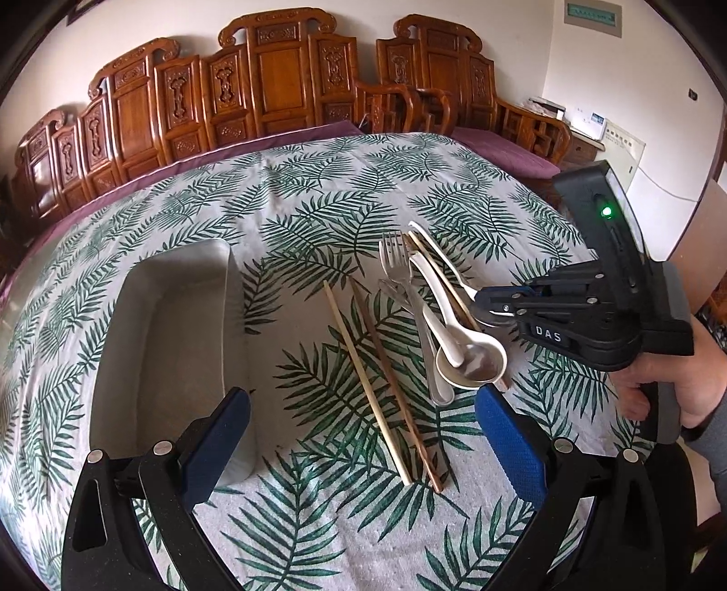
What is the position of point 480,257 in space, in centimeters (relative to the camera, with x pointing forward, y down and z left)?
(30.7, -6.2, -13.8)

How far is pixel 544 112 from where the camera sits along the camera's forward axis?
1.088 meters

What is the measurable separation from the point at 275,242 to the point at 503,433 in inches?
11.91

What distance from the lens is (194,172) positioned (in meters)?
0.489

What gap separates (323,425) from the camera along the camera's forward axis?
0.184 m

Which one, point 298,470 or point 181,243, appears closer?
point 298,470

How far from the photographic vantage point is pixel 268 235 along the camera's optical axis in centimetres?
32.3

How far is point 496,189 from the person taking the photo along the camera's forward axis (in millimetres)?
441

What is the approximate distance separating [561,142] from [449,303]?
4.211 ft

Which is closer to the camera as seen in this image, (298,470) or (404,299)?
(298,470)

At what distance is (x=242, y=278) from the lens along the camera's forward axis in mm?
271

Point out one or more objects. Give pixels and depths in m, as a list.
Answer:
- white soup spoon (473,364): 0.207 m
- fork (395,254): 0.303 m
- empty grey tray (167,340): 0.220 m

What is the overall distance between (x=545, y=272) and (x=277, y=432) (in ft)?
1.118

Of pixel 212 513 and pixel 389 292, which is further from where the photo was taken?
pixel 389 292

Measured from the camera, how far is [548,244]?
336 millimetres

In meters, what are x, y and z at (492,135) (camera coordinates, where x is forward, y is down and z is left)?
(1.112, -0.886, -0.660)

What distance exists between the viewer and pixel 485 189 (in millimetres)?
435

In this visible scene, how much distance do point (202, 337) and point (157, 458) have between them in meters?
0.186
